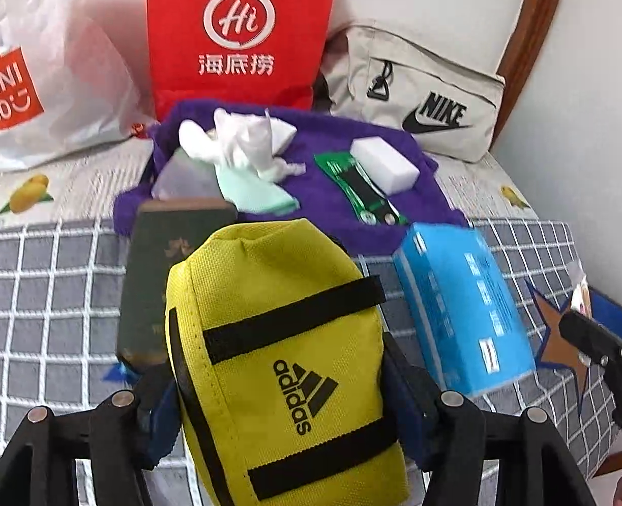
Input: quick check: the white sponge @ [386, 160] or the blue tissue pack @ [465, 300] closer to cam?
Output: The nearer one is the blue tissue pack.
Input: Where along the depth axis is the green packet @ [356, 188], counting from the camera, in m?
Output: Estimated at 0.348 metres.
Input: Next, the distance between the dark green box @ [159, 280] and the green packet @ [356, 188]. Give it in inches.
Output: Best guess: 9.5 inches.
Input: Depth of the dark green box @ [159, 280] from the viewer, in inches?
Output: Looks like 7.0 inches.
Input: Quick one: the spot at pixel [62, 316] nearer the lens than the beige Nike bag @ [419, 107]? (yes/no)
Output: Yes.
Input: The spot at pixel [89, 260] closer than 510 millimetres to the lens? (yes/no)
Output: Yes.
